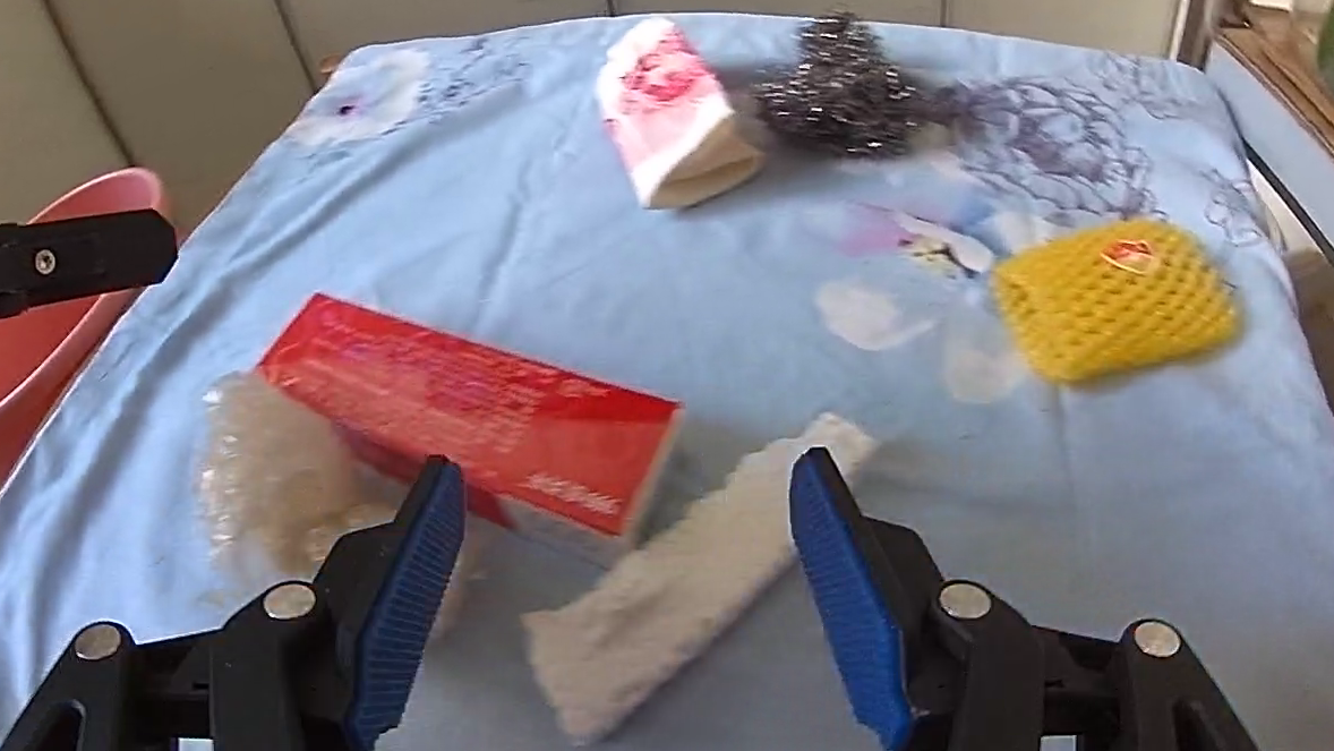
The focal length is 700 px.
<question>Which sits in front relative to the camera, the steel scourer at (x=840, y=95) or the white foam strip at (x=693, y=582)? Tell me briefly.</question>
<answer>The white foam strip, it seems.</answer>
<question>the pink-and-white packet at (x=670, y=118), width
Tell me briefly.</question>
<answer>Best guess: 52 mm.</answer>
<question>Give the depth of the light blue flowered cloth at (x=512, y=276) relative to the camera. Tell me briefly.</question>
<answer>Estimated at 253 mm.</answer>
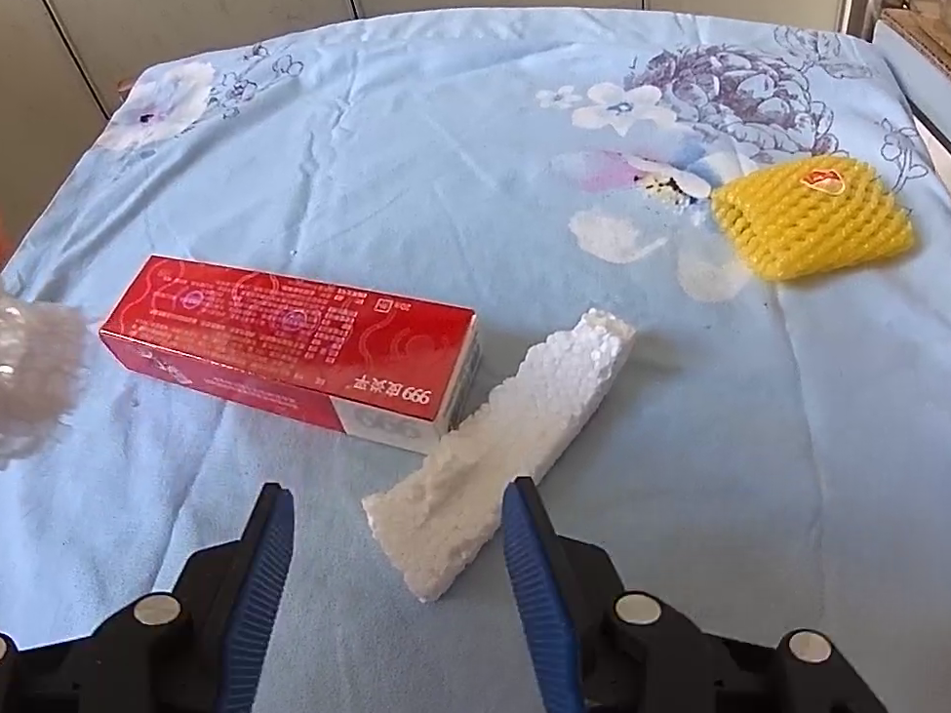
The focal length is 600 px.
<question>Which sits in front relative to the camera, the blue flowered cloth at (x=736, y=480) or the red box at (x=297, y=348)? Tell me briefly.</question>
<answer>The blue flowered cloth, it seems.</answer>
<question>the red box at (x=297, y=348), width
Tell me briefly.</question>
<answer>Best guess: 46 mm.</answer>
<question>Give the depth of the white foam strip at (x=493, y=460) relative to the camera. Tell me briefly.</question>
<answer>Estimated at 163 mm.</answer>
